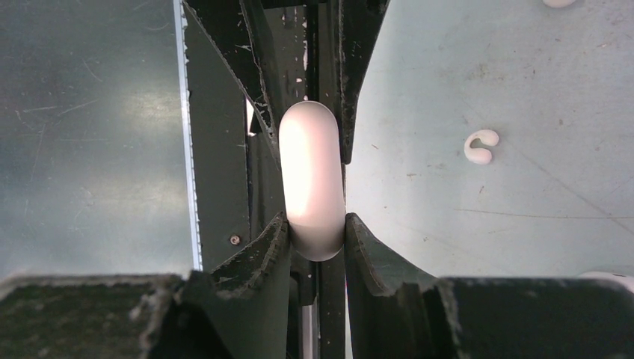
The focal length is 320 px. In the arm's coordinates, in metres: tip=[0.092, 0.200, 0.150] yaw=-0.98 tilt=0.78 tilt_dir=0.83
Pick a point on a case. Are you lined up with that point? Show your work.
Case: at (312, 179)
Going straight down, the gripper lands at: (318, 218)
Gap right in the picture: about 0.004 m
Gap up in the picture: about 0.022 m
Picture right, in the arm's axes = (cos(yaw), sin(yaw)) = (cos(-0.98), sin(-0.98)) = (0.557, -0.830)
Picture up, in the arm's axes = (-sin(yaw), cos(yaw)) = (0.830, 0.557)
Move = gap right * picture right + gap up * picture up = 0.004 * (0.557, -0.830) + 0.022 * (0.830, 0.557) = (0.020, 0.009) m
Goal = tip + move = (0.092, 0.200) + (0.020, 0.009) = (0.112, 0.209) m
Distance to move = sqrt(0.020^2 + 0.009^2) = 0.022 m
Lined up (within 0.02 m)? 0.022 >= 0.02, so no
